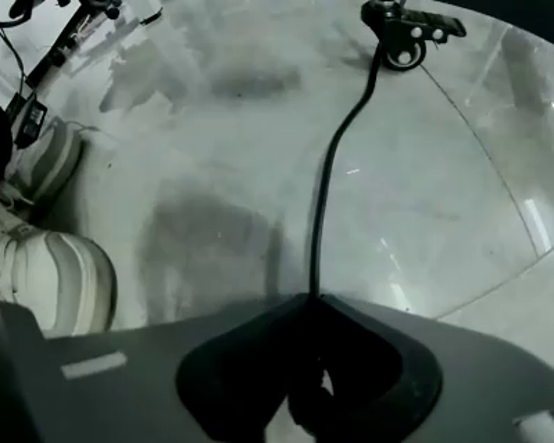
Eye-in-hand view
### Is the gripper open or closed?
The gripper looks closed, with its dark fingers meeting around the cable.

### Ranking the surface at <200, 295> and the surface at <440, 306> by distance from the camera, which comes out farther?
The surface at <200, 295>

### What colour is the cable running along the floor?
The cable is black.

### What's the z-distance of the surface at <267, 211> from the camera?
Roughly 12.2 centimeters

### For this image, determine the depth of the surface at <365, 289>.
Roughly 9.8 centimeters

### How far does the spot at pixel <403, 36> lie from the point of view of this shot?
Roughly 9.3 centimeters

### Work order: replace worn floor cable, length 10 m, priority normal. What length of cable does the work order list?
The work order lists a cable length of 10 m.

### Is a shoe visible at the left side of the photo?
Yes, a shoe is visible at the left side.

